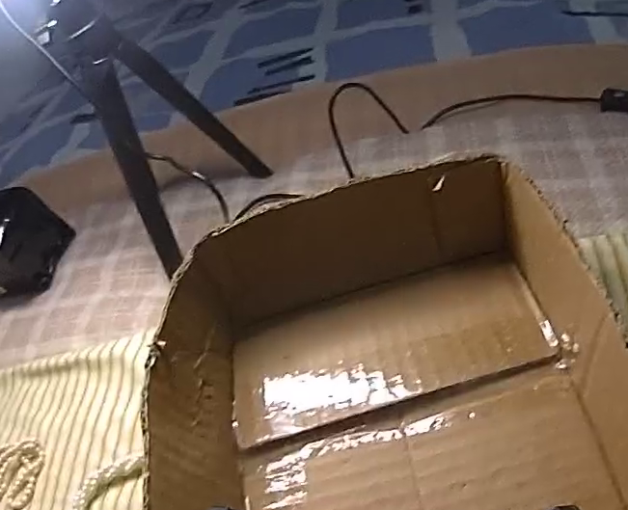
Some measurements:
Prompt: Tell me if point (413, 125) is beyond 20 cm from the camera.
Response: yes

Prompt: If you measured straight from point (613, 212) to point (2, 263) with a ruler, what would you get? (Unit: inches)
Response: 16.3 in

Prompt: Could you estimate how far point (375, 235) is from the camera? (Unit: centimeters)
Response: 29.4 cm

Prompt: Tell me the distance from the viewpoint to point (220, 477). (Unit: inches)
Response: 9.4 in

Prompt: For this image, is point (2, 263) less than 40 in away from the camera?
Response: yes

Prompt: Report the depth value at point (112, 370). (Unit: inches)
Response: 13.0 in

